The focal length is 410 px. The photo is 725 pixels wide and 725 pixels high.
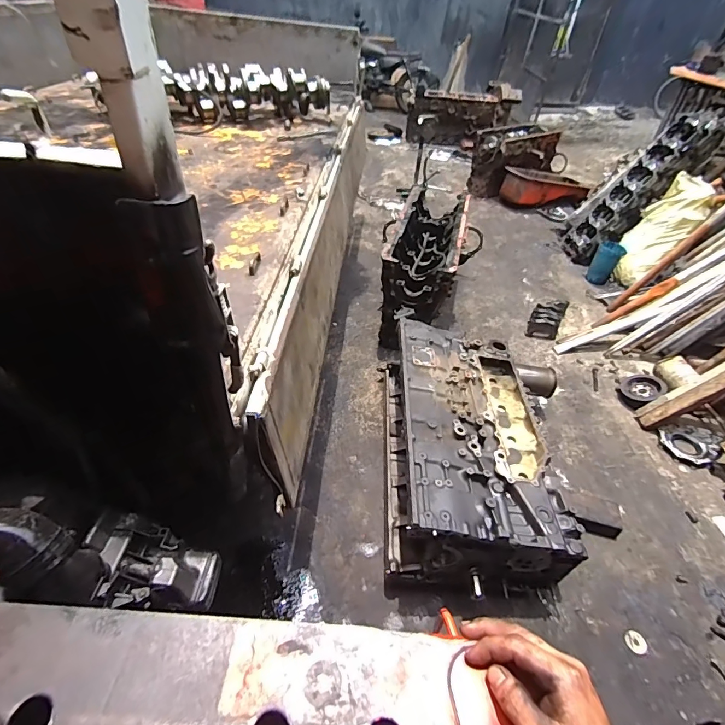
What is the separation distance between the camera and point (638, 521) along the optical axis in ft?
5.088

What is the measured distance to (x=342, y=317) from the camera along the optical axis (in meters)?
2.427

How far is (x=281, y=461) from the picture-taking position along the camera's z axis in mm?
968

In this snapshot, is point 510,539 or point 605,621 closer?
point 510,539

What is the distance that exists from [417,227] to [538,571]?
1.800 meters

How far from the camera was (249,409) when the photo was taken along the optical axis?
2.756 feet

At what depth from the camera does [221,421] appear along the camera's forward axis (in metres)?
0.734

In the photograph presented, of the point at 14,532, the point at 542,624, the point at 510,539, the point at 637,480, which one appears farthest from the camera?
the point at 637,480

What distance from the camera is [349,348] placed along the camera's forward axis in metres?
2.222

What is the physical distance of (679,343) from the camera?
7.145 feet

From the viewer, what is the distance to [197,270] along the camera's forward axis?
53.7 cm

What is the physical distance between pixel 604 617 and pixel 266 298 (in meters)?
1.423

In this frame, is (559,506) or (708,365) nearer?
(559,506)

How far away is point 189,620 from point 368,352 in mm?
1854

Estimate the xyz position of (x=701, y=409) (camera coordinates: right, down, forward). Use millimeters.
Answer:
(1616, 225, 1960)

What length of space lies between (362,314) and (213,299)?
1.870 m

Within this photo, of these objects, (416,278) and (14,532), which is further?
(416,278)

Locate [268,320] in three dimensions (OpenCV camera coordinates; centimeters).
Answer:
(-23.0, -10.4, 100.9)

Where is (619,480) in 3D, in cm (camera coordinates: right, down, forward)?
(104.5, 48.1, 167.3)

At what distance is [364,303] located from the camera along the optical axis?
2.503m

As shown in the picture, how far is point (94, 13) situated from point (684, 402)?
2.210 meters

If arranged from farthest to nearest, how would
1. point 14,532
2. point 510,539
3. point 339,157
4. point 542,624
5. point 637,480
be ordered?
point 339,157 → point 637,480 → point 542,624 → point 510,539 → point 14,532

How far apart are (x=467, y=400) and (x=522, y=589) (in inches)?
24.43
